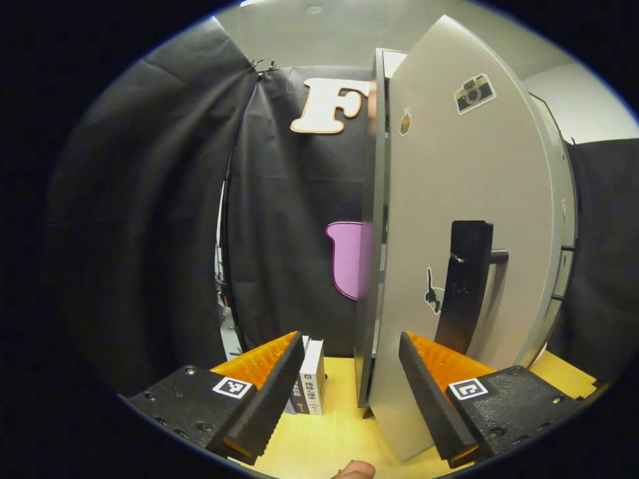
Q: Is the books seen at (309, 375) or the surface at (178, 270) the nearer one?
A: The books seen at (309, 375)
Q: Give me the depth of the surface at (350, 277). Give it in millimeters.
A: 680 millimetres
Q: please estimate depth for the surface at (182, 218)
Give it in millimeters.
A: 506 millimetres
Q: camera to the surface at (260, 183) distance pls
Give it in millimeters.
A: 662 millimetres
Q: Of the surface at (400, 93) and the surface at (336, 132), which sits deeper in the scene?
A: The surface at (336, 132)
